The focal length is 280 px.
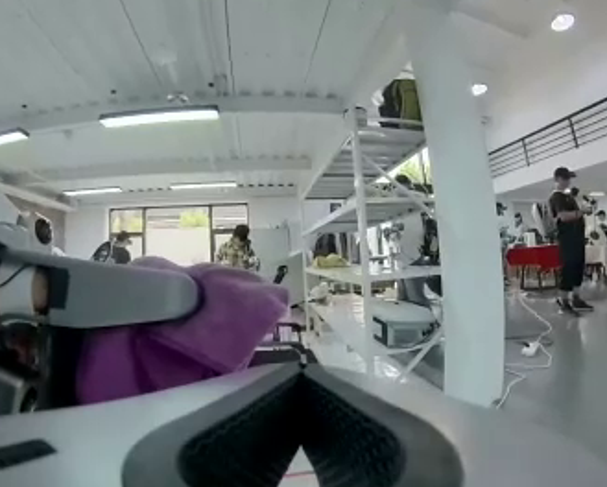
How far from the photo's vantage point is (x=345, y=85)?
2.60m

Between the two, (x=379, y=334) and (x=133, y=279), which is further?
(x=379, y=334)

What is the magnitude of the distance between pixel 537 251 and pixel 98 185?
291.00 inches

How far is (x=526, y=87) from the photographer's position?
5.12 metres

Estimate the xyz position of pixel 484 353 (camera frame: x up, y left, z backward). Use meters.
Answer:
(-0.571, -0.919, -1.239)

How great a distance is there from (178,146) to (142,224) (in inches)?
84.66

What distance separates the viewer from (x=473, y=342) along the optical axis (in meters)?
1.24

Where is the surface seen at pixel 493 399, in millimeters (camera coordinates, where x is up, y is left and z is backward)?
(-852, -1015, -1234)

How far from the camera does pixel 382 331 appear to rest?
59.14 inches

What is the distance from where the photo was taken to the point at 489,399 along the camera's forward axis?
4.047 feet

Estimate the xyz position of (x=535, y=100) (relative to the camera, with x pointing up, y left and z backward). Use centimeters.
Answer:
(334.8, -551.1, -500.0)

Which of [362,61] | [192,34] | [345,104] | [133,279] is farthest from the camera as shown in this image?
[345,104]

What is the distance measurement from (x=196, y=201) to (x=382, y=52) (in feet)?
14.32

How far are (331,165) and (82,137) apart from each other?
11.367ft

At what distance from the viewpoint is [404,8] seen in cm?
142.5

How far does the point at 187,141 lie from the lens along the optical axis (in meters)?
3.67

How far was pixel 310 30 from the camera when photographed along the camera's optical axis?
1.83 m

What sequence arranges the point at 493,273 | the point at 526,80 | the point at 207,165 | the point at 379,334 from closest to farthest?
the point at 493,273
the point at 379,334
the point at 207,165
the point at 526,80

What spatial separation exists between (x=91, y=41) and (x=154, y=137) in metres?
1.89

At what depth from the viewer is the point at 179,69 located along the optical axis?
2.14m

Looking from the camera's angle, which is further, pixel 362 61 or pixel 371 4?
pixel 362 61

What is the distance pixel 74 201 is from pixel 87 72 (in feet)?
13.23

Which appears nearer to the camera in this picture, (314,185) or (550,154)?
(314,185)
